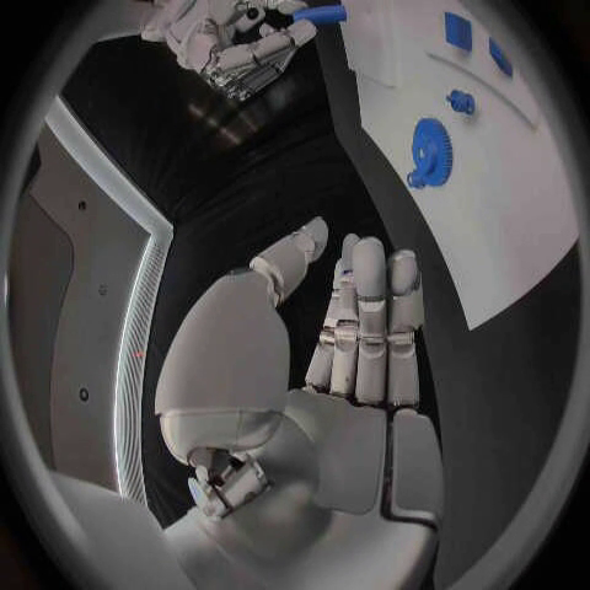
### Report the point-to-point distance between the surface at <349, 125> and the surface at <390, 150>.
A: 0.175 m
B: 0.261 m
B

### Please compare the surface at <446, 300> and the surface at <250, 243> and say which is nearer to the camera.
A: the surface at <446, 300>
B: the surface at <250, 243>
A

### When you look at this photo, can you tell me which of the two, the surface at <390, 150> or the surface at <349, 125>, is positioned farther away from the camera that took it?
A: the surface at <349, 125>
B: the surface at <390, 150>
A

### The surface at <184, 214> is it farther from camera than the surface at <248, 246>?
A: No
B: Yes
B

